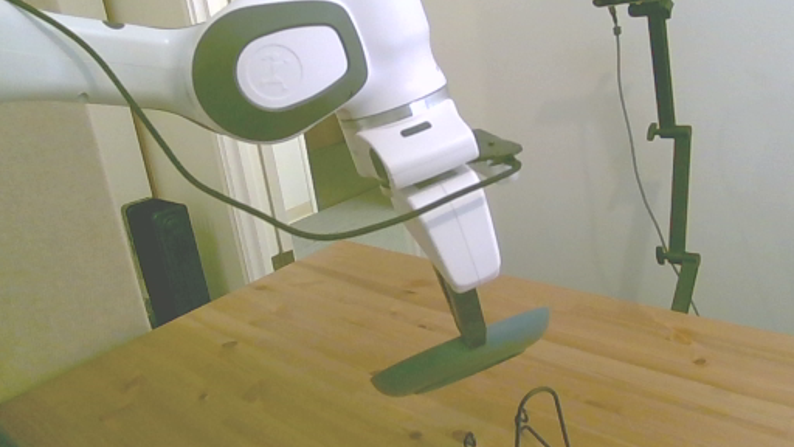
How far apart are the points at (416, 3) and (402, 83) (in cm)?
5.7
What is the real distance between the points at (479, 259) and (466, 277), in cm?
1.5
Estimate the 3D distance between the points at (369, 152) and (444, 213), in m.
0.077
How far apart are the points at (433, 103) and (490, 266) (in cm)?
12.3
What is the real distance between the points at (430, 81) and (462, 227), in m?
0.111
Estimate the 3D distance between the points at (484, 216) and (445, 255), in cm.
3.6
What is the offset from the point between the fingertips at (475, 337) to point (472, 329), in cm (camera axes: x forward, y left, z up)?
-1.3, 0.4, 1.0
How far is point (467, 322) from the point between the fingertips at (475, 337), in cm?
2.6
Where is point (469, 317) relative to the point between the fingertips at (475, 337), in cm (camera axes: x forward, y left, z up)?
-1.9, 0.7, 2.2
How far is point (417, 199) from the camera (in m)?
0.396
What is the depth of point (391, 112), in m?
0.427
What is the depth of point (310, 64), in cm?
38.0
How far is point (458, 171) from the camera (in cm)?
40.8
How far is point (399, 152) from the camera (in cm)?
40.1
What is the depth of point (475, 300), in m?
0.504
